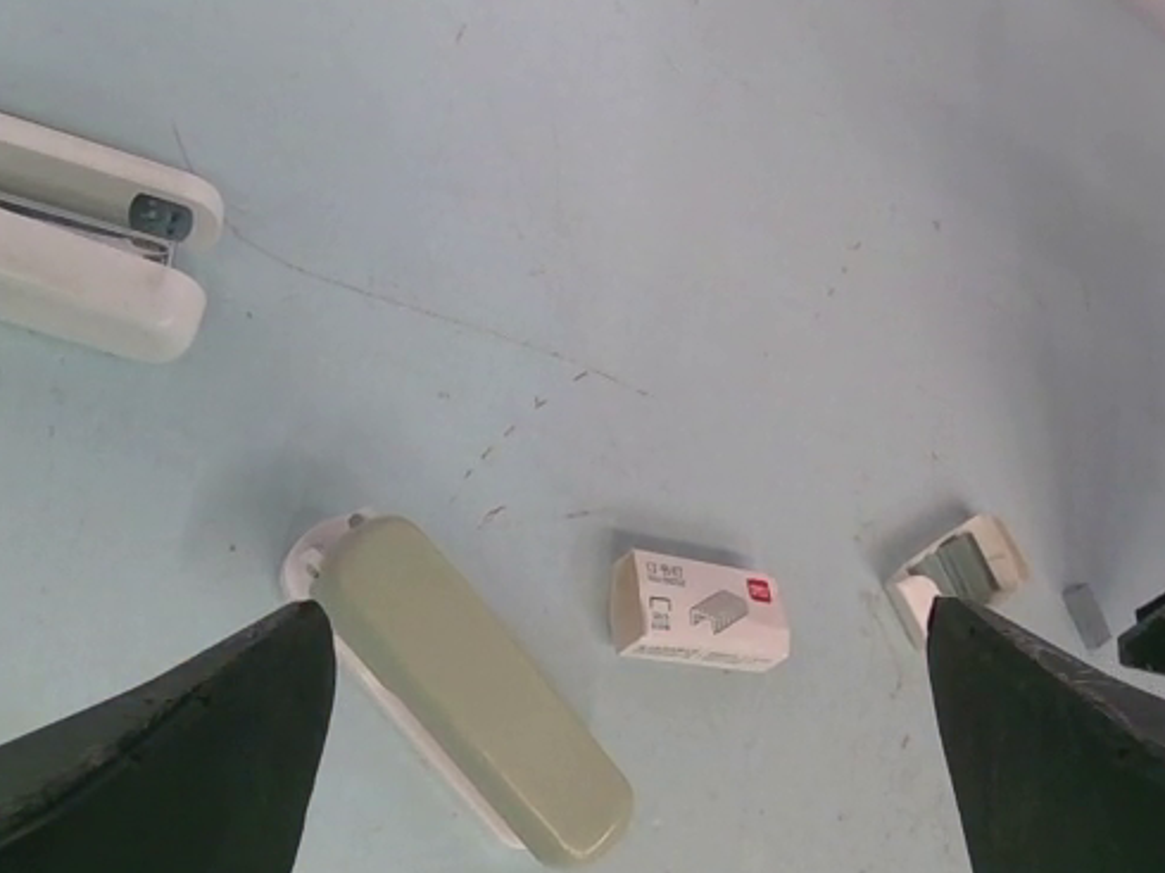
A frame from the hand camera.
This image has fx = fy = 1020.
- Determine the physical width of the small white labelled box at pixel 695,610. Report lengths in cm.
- roughly 3.2 cm
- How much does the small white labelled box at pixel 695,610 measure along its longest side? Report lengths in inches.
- 2.3 in.
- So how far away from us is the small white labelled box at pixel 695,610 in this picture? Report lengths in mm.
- 312 mm from the camera.
